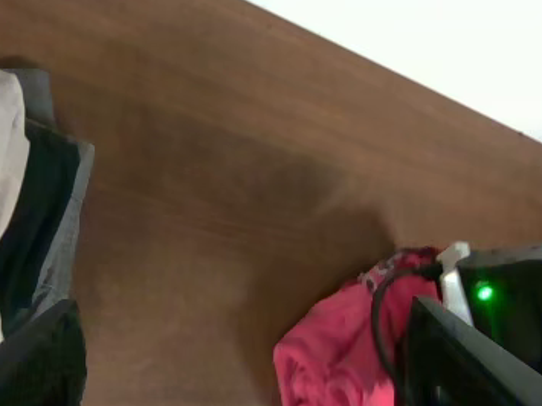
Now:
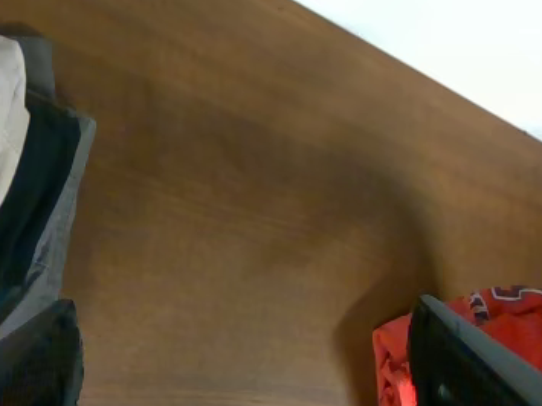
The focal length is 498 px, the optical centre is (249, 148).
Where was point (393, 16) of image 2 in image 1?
[379, 27]
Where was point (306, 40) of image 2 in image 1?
[296, 55]
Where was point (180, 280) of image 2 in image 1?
[184, 295]
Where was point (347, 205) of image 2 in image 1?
[346, 214]
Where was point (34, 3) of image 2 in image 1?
[31, 36]
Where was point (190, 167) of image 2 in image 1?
[188, 185]
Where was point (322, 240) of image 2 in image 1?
[323, 250]
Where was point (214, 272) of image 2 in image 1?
[217, 286]
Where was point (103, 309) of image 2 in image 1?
[109, 327]
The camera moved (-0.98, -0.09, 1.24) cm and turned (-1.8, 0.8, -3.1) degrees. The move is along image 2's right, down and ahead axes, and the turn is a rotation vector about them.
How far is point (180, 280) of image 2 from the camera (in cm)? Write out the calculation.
Match in image 1: (184, 295)
Lens distortion: small
Without the rotation = (184, 295) rotated by (1.8, -0.8, 3.1) degrees = (170, 275)
Disparity in x = 170 − 180 = -10 px
Pixels from centre = 170 − 249 = -79 px
Depth = (focal length × move right − pixels from centre × move ahead) / disparity = (498 × (-0.98) − (-79) × 1.24) / (-10) = (-488.04 − (-97.96)) / (-10) = -390.08 / (-10) = 39.0 cm
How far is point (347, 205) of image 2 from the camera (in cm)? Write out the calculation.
Match in image 1: (346, 214)
Lens distortion: small
Without the rotation = (346, 214) rotated by (1.8, -0.8, 3.1) degrees = (335, 203)
Disparity in x = 335 − 347 = -12 px
Pixels from centre = 335 − 249 = 86 px
Depth = (focal length × move right − pixels from centre × move ahead) / disparity = (498 × (-0.98) − 86 × 1.24) / (-12) = (-488.04 − 106.64) / (-12) = -594.68 / (-12) = 49.6 cm
